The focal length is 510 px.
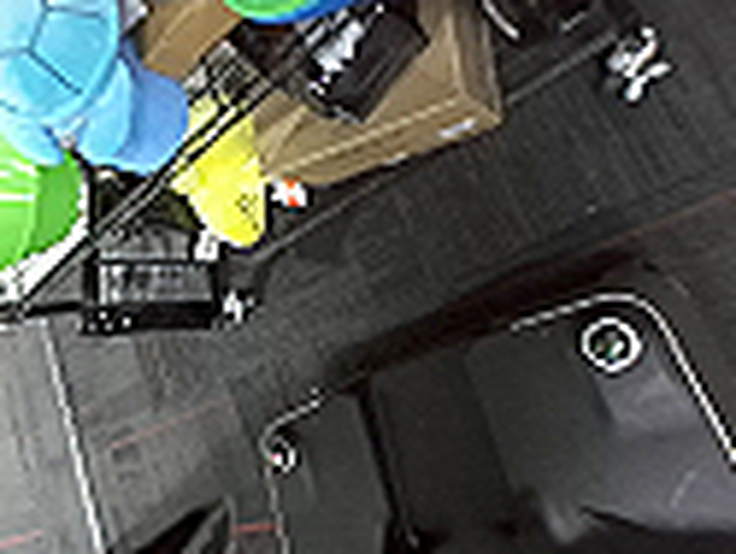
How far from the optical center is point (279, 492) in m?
0.863

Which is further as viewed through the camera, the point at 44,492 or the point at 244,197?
the point at 44,492

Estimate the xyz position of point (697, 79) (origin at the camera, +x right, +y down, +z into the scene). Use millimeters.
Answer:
(463, -279, 784)

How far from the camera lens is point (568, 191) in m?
0.880

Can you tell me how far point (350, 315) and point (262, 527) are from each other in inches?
24.72

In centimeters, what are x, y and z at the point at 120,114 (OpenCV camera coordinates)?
(-23.4, -15.4, 46.5)

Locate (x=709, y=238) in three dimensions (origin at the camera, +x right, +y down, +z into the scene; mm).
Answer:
(481, -54, 788)

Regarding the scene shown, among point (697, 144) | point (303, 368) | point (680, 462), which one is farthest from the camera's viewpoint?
point (303, 368)

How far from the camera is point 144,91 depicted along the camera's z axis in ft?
1.595

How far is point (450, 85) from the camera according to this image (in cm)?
60.9

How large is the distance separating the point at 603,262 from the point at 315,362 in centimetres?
62.2

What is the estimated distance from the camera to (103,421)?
1659 mm

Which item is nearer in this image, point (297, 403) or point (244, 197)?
point (244, 197)

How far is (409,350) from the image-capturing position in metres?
1.030

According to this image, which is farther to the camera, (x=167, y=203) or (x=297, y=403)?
(x=297, y=403)

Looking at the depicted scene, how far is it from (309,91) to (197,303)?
0.536m

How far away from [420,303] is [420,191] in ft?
0.713

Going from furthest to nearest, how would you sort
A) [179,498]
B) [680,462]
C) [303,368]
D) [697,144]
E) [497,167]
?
1. [179,498]
2. [303,368]
3. [497,167]
4. [697,144]
5. [680,462]

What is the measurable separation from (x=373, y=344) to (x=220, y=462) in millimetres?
607

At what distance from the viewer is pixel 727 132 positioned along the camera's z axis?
0.771 m

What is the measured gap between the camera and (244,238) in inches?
35.93

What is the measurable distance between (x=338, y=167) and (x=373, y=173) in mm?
73

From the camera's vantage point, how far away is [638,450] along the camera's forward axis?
0.580 meters
